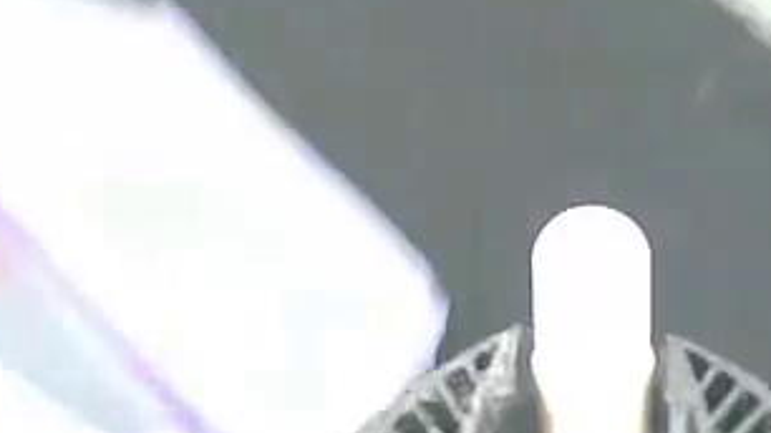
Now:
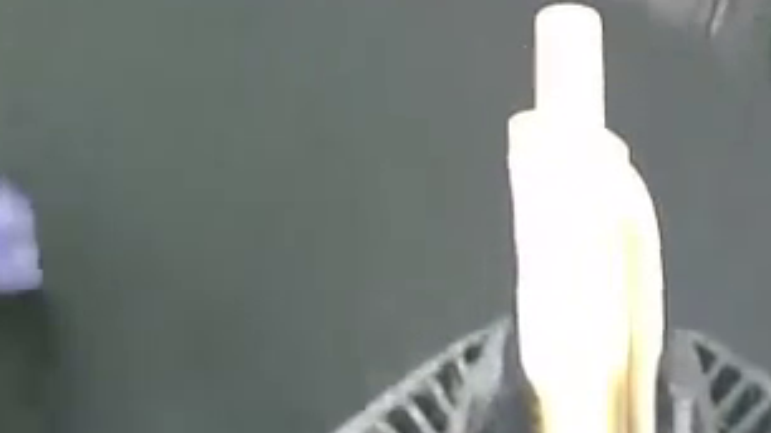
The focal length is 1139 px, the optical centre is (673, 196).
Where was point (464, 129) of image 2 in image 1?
[767, 309]
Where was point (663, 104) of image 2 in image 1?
out of view
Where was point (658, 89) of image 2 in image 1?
out of view
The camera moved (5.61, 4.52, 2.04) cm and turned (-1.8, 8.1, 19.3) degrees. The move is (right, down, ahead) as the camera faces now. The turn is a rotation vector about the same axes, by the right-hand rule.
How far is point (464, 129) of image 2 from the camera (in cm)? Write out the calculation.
In image 1: (767, 309)
Lens distortion: small
With the camera's turn undone = (767, 309) rotated by (1.8, -8.1, -19.3) degrees = (635, 263)
Shift in x = 635 - 464 = 171 px
Pixels from centre = 635 - 673 = -38 px
Depth = (focal length * move right - pixels from centre * move ahead) / shift = (1139 * 5.61 - (-38) * 2.04) / 171 = (6389.79 - (-77.52)) / 171 = 6467.31 / 171 = 37.8 cm
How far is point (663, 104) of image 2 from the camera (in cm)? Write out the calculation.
In image 1: out of view, so can't triangulate
Depth by eye: about 40.7 cm
